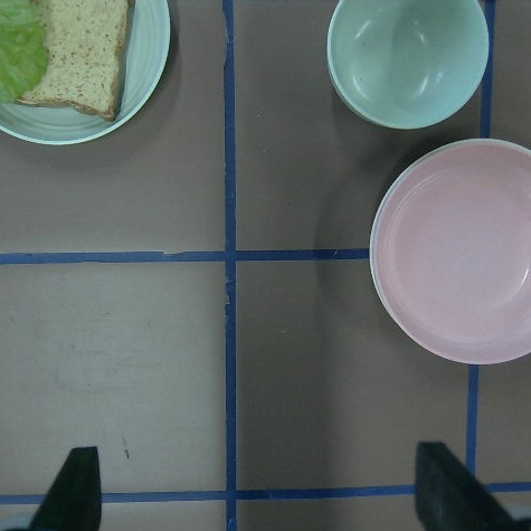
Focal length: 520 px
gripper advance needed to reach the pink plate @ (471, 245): 34.7cm
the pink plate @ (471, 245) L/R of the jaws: right
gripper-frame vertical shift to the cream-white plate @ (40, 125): up: 15.3cm
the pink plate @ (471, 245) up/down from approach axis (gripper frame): up: 4.3cm
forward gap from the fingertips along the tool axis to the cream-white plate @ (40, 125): 33.3cm
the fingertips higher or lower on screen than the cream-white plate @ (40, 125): lower
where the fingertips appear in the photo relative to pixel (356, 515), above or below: above
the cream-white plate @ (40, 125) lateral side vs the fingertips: left
